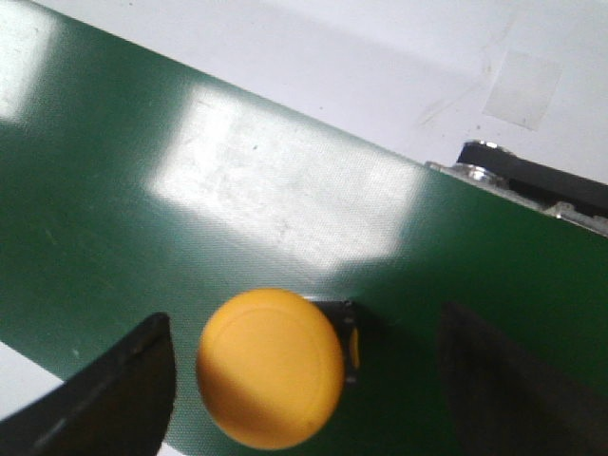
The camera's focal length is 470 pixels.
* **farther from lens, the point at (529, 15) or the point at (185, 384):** the point at (529, 15)
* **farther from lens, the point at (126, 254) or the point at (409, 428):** the point at (126, 254)
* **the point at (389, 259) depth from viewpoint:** 18.7cm
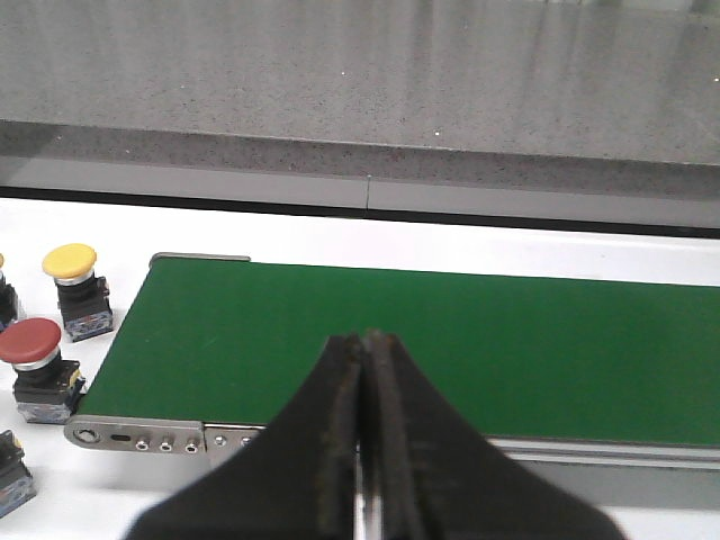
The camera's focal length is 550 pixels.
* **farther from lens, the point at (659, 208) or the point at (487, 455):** the point at (659, 208)
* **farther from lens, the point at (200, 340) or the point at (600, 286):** the point at (600, 286)
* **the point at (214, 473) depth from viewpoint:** 6.7cm
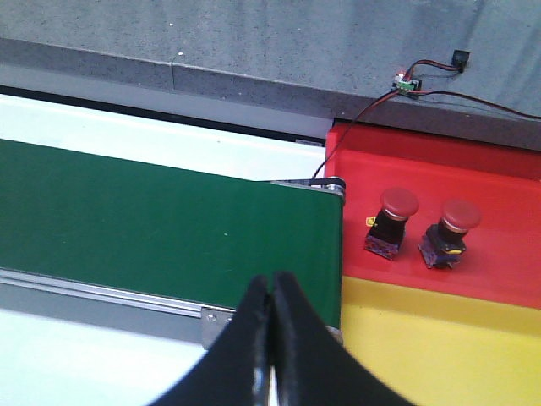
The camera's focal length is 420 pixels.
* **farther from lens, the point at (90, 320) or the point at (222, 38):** the point at (222, 38)
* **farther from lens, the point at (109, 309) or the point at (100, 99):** the point at (100, 99)
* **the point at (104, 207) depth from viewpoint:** 39.1cm
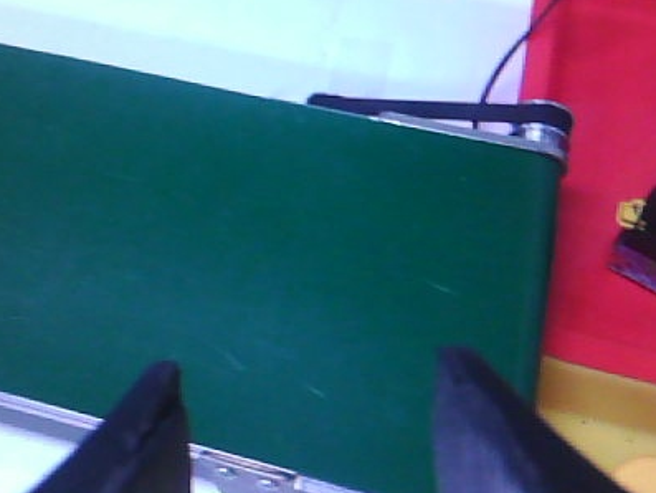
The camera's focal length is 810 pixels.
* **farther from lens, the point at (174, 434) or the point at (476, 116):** the point at (476, 116)
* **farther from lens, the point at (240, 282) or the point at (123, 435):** the point at (240, 282)
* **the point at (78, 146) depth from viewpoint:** 33.6cm
